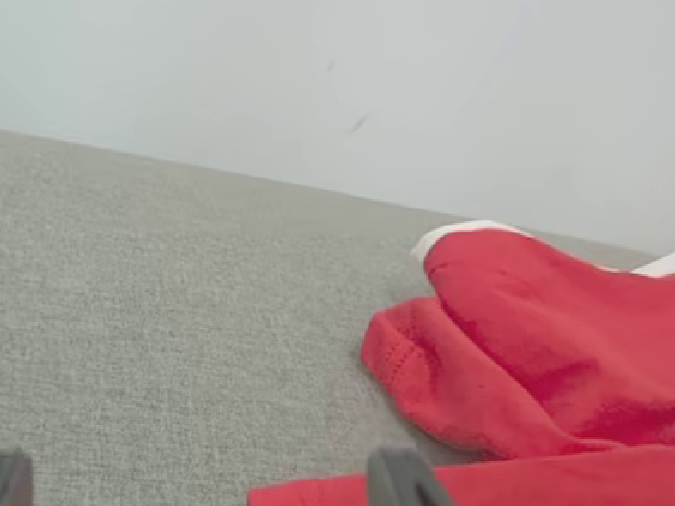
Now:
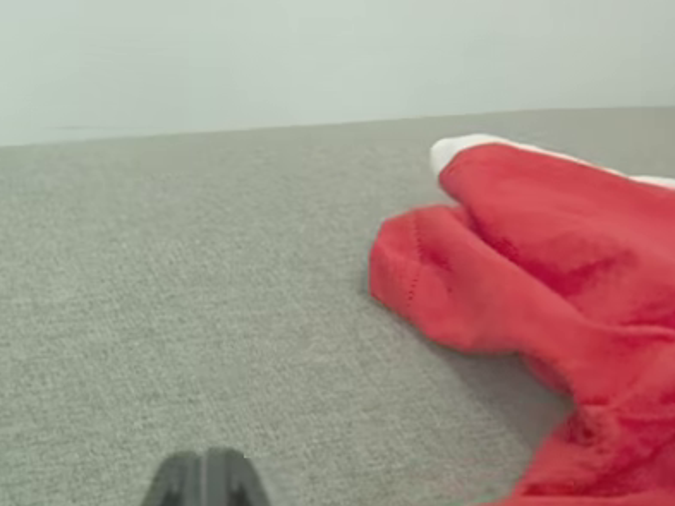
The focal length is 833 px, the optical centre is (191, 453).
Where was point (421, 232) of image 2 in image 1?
[420, 316]
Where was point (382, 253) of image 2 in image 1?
[381, 324]
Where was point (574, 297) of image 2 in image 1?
[546, 402]
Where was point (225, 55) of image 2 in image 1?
[316, 116]
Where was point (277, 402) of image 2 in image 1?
[234, 431]
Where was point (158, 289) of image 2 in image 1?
[163, 301]
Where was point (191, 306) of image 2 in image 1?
[187, 324]
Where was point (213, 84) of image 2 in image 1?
[298, 140]
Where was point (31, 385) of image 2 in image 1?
[11, 353]
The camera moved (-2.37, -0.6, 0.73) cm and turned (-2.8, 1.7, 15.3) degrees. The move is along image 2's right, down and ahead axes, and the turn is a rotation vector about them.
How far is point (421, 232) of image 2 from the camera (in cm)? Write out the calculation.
Same point in image 1: (420, 316)
Lens distortion: small
With the camera's turn undone = (420, 316) rotated by (2.8, -1.7, -15.3) degrees = (347, 223)
Disparity in x = 347 - 421 = -74 px
Pixels from centre = 347 - 191 = 156 px
Depth = (focal length × move right - pixels from centre × move ahead) / disparity = (833 × (-2.37) - 156 × 0.73) / (-74) = (-1974.21 - 113.88) / (-74) = -2088.09 / (-74) = 28.2 cm
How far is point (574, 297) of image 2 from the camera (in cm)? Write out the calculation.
Same point in image 1: (546, 402)
Lens distortion: small
With the camera's turn undone = (546, 402) rotated by (2.8, -1.7, -15.3) degrees = (489, 274)
Disparity in x = 489 - 574 = -85 px
Pixels from centre = 489 - 191 = 298 px
Depth = (focal length × move right - pixels from centre × move ahead) / disparity = (833 × (-2.37) - 298 × 0.73) / (-85) = (-1974.21 - 217.54) / (-85) = -2191.75 / (-85) = 25.8 cm
